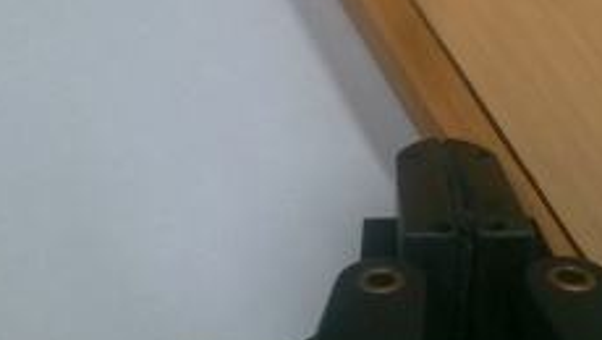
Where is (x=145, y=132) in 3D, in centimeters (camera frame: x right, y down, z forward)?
(-3.5, -0.9, 13.9)

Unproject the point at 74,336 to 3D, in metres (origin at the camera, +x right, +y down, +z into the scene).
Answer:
(-0.045, 0.034, 0.126)

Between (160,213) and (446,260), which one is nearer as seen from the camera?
(446,260)

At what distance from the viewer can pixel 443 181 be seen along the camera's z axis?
0.279 ft

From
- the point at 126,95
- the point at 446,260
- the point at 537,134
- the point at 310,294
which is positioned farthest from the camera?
the point at 126,95

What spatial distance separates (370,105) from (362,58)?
13 millimetres

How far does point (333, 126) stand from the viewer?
5.18 inches

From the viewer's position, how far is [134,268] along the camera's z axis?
0.422 ft

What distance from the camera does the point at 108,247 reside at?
131 millimetres

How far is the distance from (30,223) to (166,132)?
3.5 cm

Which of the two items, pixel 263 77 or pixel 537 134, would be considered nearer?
pixel 537 134

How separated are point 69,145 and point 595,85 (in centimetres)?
12.1

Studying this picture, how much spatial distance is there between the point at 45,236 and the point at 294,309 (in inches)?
2.25

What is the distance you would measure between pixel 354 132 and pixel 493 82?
1.41 inches

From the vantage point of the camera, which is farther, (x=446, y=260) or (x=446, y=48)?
(x=446, y=48)

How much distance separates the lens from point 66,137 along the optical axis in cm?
14.2

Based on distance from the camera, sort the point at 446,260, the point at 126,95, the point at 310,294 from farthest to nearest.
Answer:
1. the point at 126,95
2. the point at 310,294
3. the point at 446,260

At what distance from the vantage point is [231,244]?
0.417ft

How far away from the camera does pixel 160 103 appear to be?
0.141 m

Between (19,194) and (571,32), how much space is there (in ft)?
0.431

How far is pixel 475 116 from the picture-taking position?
0.335ft

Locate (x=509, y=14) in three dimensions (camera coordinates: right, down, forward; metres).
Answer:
(0.050, -0.037, 0.128)

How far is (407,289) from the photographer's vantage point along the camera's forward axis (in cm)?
6.8
